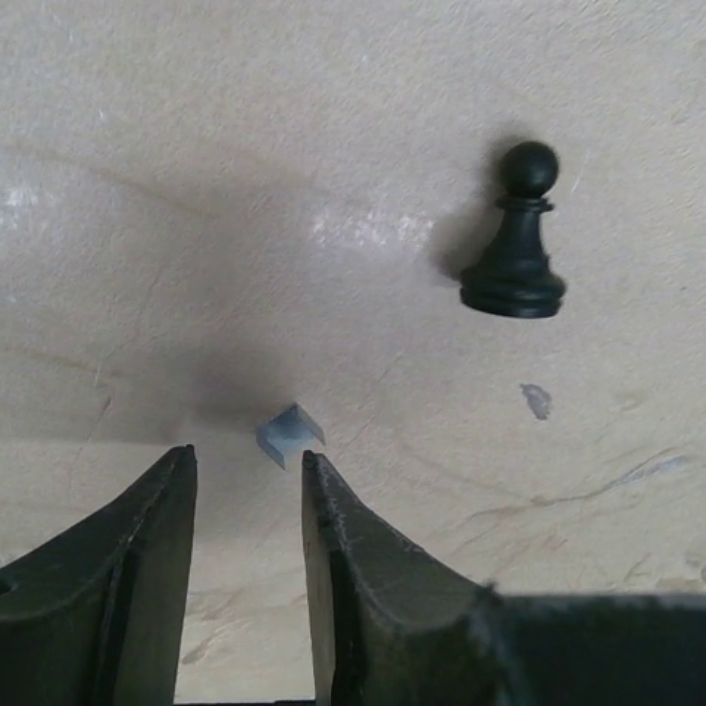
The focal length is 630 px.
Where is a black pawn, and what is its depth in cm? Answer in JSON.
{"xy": [518, 243], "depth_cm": 12.8}
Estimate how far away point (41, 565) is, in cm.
8.0
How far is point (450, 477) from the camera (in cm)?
17.4
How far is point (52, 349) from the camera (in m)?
0.138
